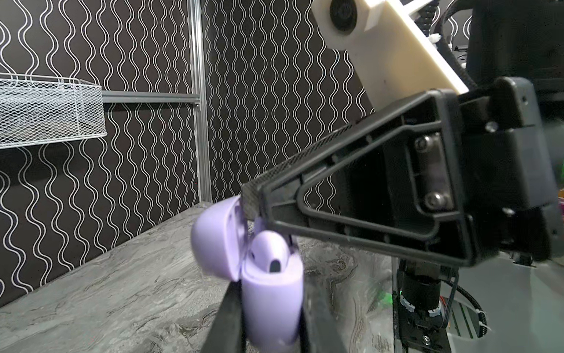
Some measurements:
The estimated depth of the surface at (396, 304) from the camera is 20 inches.
Of the lavender charging case seen at (273, 322) and the surface at (109, 345), the more remote from the camera is the surface at (109, 345).
Seen from the camera, the lavender earbud seen at (269, 254) lies at a depth of 3 inches.
A string stretched from the surface at (425, 343) to the lavender charging case seen at (273, 322) would measure 19 inches.
Seen from the camera, the surface at (425, 343) lies at a depth of 17 inches.
Measured in 3D, the distance from the lavender earbud seen at (269, 254) to the surface at (109, 345) is 20 inches.
In this photo, of the surface at (284, 105) and the surface at (132, 345), the more distant one is the surface at (284, 105).
In the comparison between the surface at (212, 194) and the surface at (260, 324), the closer to the camera is the surface at (260, 324).
